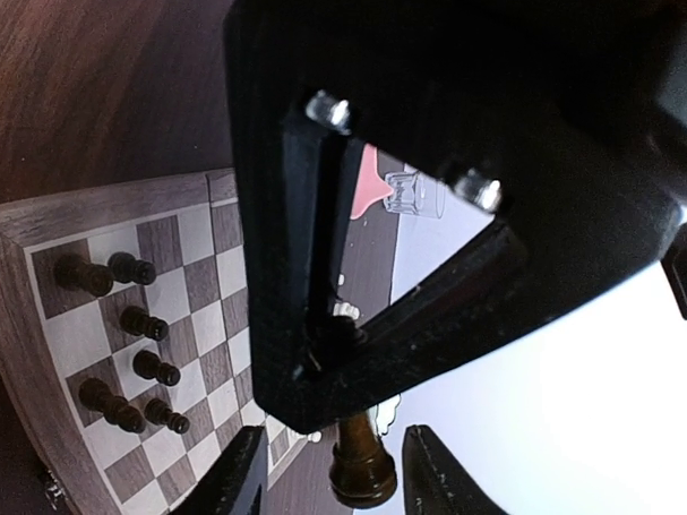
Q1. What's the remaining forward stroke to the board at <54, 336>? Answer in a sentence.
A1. Moving straight along its axis, the tool tip reaches the level of the board at <54, 336> after 47 mm.

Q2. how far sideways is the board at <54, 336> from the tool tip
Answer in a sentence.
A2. The left/right displacement of the board at <54, 336> relative to the tool tip is 126 mm left.

